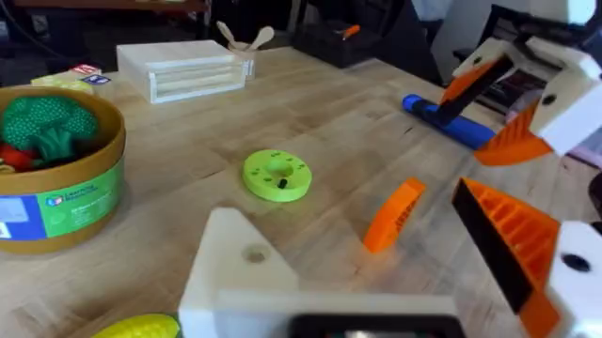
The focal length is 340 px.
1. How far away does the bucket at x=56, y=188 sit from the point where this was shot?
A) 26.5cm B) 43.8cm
A
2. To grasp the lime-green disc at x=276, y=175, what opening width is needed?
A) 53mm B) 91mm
B
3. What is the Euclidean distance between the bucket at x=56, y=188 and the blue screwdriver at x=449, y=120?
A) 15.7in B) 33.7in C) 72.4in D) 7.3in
A
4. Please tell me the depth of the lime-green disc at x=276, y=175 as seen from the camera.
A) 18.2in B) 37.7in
A
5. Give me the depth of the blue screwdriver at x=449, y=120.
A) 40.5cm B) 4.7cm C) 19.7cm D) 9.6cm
A
